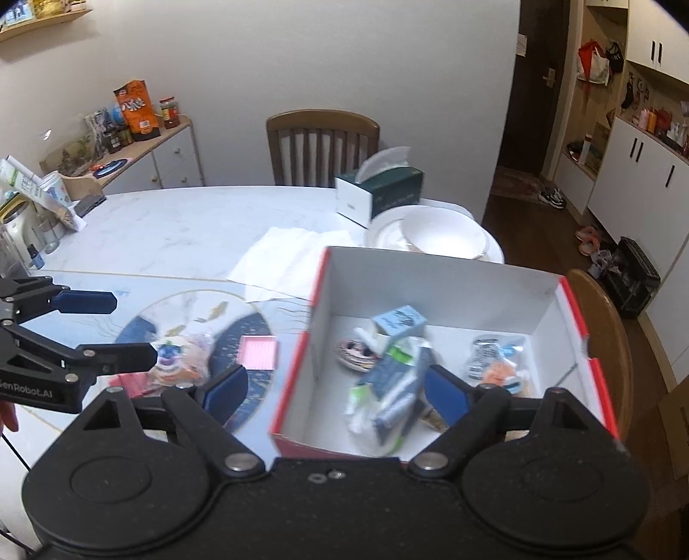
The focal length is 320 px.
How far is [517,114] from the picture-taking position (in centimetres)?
215.7

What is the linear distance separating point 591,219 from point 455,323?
2.450m

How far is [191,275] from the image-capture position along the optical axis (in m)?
0.466

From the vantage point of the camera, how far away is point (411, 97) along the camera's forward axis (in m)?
1.003

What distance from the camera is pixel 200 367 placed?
316mm

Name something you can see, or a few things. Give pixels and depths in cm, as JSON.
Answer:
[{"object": "pale marble-look table", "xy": [172, 232], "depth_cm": 55.1}, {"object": "red-and-white box", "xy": [430, 276], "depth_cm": 33.9}, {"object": "orange sachet", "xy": [495, 366], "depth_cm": 30.9}, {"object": "wooden chair", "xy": [323, 147], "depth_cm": 117.9}, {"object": "small blue carton", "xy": [398, 320], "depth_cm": 33.3}, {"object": "white bowl", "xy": [444, 231], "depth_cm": 41.8}]

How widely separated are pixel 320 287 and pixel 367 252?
0.066 meters

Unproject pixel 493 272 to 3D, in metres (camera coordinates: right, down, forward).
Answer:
(0.169, -0.025, 0.321)

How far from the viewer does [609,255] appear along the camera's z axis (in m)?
1.554

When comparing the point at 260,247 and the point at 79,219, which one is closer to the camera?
the point at 260,247

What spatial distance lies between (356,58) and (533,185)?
7.349ft

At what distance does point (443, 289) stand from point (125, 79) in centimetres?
155.6

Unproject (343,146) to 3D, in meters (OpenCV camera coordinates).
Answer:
(0.021, -0.570, 1.146)

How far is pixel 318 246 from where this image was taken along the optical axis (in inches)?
19.79

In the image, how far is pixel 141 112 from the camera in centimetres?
91.1

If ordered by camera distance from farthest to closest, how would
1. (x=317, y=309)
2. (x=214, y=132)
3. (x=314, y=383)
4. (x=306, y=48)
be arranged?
(x=214, y=132) > (x=306, y=48) > (x=314, y=383) > (x=317, y=309)

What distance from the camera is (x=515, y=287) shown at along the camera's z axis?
0.328 meters

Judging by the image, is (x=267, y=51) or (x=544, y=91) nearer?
(x=267, y=51)
